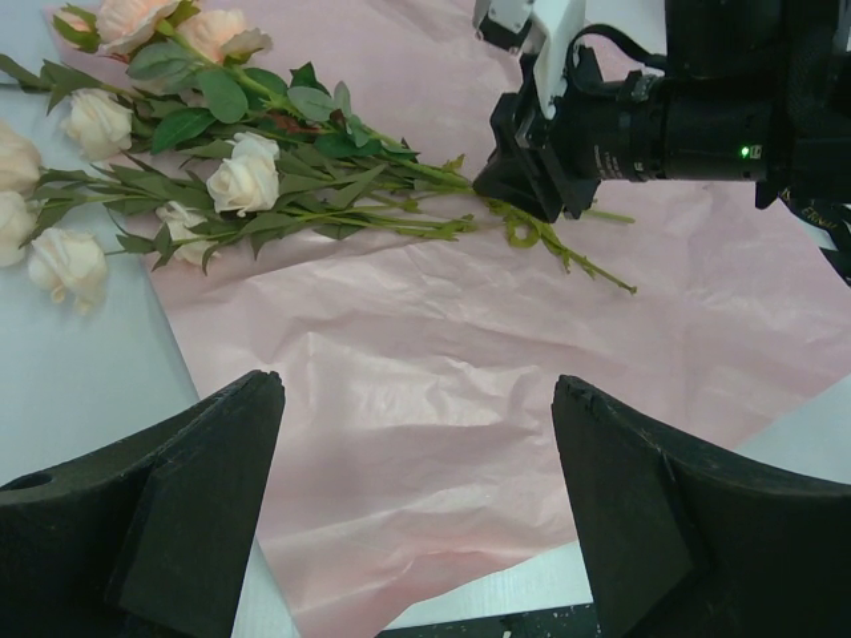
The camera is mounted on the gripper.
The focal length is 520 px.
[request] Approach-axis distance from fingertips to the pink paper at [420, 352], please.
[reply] Roughly 14.1 centimeters ahead of the tips.
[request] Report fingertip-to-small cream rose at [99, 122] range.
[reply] The small cream rose at [99, 122] is 32.5 centimeters away.
